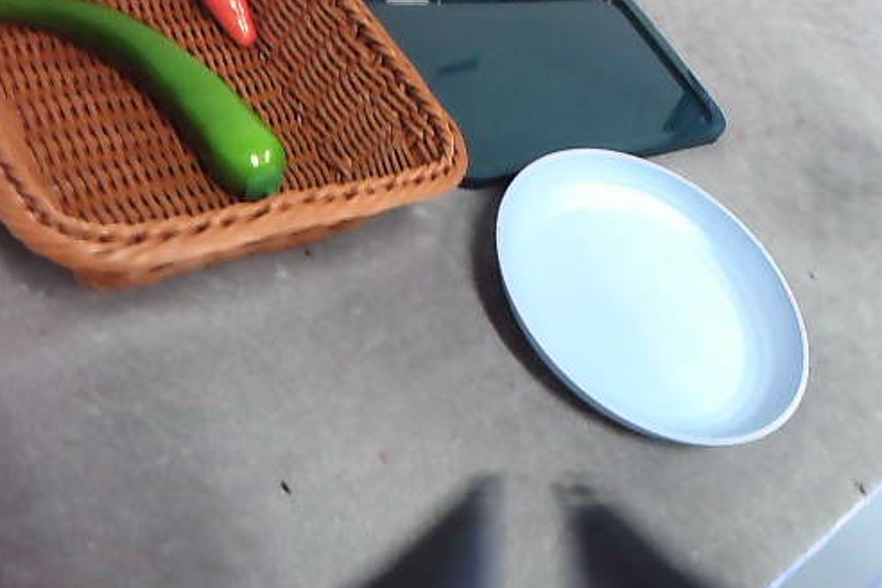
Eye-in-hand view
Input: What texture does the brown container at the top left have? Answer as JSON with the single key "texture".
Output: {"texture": "woven"}
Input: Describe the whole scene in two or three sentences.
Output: A brown wicker basket holding a long green pepper and a red pointed item sits on a grey surface. Beside it are a dark green, flat tray-like object and an empty pale blue plate. The dark, blurry tips of a gripper show at the bottom edge.
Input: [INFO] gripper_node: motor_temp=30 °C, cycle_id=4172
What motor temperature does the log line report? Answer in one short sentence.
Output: The motor temperature is 30 °C.
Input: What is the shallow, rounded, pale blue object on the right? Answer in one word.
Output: Plate
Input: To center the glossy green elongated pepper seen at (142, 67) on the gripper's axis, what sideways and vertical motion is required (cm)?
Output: 17.4 cm left / 5.6 cm up.
